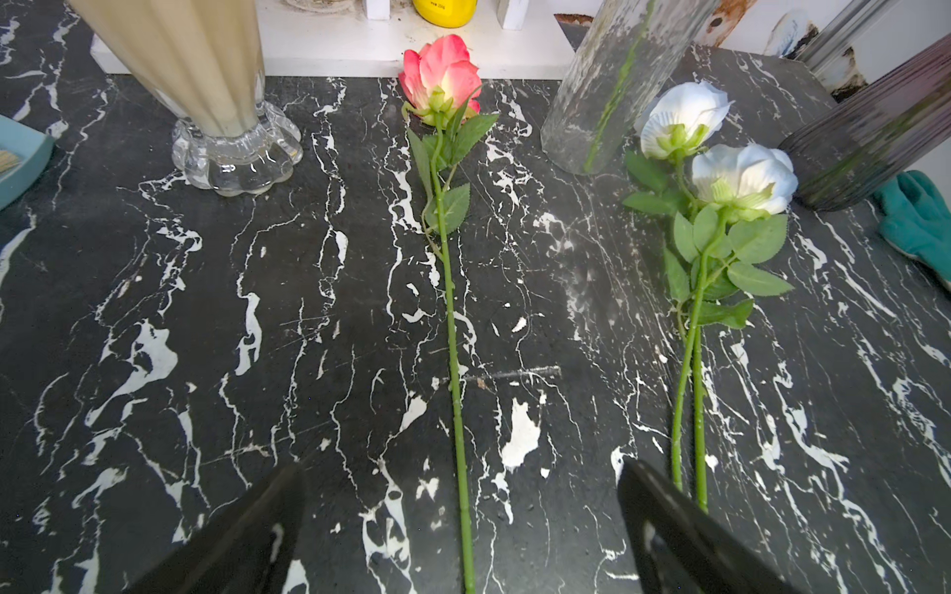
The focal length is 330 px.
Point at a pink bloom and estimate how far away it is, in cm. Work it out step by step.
Location: (441, 79)
Edge pixels: (406, 95), (477, 68)
Apparent size = √((477 − 406)² + (95 − 68)²) = 76 px
Real size ≈ 6.8 cm
Depth = focal length × real size / apparent size = 330 × 6.8 / 76 = 29.5 cm
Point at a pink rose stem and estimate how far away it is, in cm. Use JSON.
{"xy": [434, 170], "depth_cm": 28.7}
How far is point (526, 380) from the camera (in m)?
0.241
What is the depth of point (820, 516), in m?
0.243
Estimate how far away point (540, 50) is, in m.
0.395
